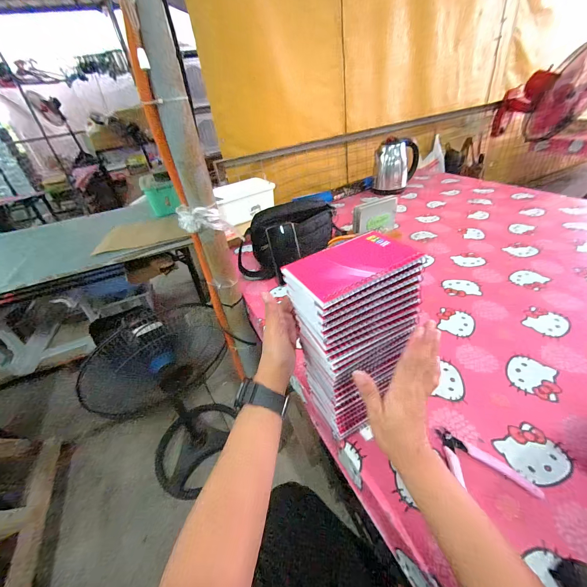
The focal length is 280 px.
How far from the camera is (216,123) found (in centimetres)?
113.9

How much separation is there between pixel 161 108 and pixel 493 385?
2.425ft

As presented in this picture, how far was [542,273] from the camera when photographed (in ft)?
2.234

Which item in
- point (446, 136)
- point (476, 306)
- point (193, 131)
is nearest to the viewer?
point (193, 131)

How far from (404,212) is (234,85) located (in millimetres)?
825

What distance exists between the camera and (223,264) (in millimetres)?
664

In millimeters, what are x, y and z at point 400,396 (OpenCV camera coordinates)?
(119, 114, 305)

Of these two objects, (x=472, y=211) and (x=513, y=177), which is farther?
(x=513, y=177)

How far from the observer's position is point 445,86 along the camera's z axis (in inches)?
56.10

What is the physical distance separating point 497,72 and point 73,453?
296.1 centimetres

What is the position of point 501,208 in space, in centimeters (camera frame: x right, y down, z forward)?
(74.8, -30.7, 99.1)

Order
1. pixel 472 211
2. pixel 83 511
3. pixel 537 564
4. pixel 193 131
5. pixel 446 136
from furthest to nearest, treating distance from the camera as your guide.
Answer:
pixel 446 136 > pixel 83 511 > pixel 472 211 > pixel 193 131 > pixel 537 564

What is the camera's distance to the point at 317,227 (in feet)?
2.619

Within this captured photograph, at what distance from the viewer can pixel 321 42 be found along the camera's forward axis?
1.074 m

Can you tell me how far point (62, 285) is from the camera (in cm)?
146.6

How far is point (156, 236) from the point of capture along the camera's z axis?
1.864 meters

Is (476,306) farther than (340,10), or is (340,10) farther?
(340,10)

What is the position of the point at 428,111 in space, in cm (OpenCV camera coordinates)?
(70.5, -94.8, 143.5)

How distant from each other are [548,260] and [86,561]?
1.826 m

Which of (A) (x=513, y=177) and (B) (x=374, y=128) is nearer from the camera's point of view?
(B) (x=374, y=128)

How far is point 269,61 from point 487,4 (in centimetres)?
122.1

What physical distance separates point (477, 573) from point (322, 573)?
1.130 feet

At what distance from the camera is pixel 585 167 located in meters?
1.817
